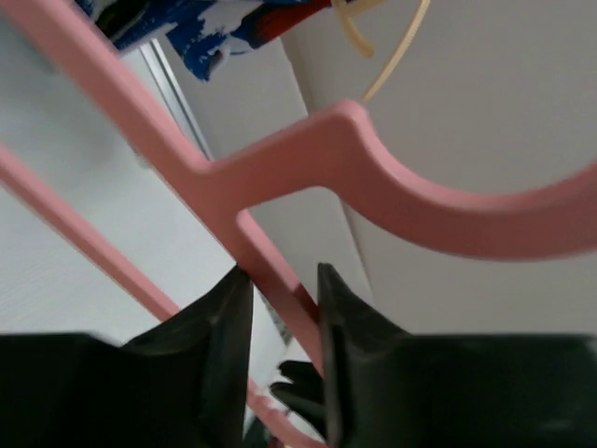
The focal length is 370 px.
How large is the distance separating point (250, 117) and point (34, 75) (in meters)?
0.288

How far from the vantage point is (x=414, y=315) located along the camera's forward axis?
27.71 inches

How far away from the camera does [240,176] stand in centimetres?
9.8

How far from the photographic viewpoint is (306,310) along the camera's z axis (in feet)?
0.427

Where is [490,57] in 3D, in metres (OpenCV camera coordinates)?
(0.251, -0.228, 0.479)

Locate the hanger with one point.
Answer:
(429, 215)

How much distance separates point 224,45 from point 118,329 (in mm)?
308

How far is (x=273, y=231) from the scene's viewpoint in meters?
0.656

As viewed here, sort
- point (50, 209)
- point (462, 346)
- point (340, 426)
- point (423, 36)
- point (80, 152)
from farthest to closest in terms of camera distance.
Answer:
point (423, 36) → point (80, 152) → point (50, 209) → point (340, 426) → point (462, 346)

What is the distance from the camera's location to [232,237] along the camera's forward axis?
0.116 metres

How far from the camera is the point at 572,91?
46.1 centimetres

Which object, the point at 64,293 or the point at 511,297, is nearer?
the point at 64,293

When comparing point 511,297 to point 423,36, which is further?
point 511,297

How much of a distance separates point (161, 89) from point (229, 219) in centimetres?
48.7

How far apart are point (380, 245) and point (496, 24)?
1.207ft

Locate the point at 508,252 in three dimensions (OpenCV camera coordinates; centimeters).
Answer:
(4.6, 0.5, 8.0)

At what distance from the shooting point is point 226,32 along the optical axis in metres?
0.293

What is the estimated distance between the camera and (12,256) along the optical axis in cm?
32.0
